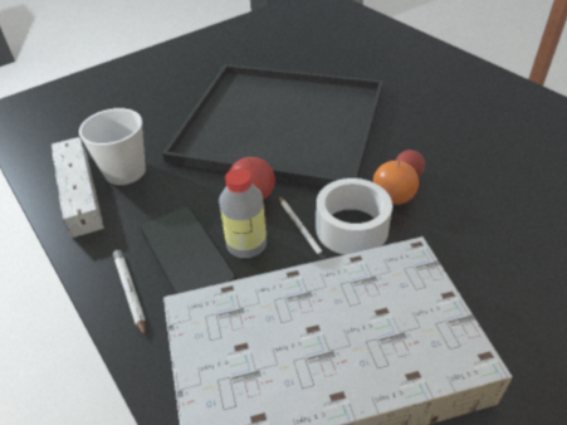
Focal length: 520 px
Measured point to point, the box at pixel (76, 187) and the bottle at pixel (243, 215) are 0.273 meters apart.
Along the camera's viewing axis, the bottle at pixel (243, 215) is 0.633 meters out.
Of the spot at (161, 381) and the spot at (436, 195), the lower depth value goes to the spot at (161, 381).
